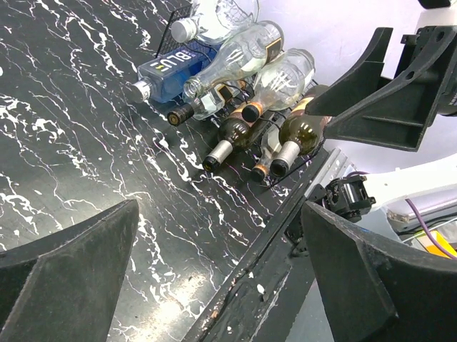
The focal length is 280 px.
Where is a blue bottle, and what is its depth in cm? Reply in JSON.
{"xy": [162, 76], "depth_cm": 49.2}
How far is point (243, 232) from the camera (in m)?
0.531
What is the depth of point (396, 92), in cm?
23.8
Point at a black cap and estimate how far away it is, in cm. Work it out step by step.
Pixel: (184, 112)
Edge pixels: (169, 122), (191, 106)
Span in pixels = √((191 - 169)² + (122 - 106)²) = 27 px
Physical span ≈ 5.1 cm
Distance = focal length × physical span / span in pixels = 280 × 5.1 / 27 = 52.9 cm
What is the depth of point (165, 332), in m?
0.388
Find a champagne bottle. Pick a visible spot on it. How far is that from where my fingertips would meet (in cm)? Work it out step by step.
Where the fingertips would meet: pixel (219, 207), depth ≈ 14.9 cm
Champagne bottle: pixel (250, 50), depth ≈ 52.4 cm
Forward = object depth - fingertip depth = 52.4 - 14.9 = 37.5 cm
Right of the fingertips ≈ 5.3 cm
Down from the fingertips ≈ -25.0 cm
Straight-line distance = √(forward² + right² + down²) = √(37.5² + 5.3² + (-25.0)²) = 45.4 cm
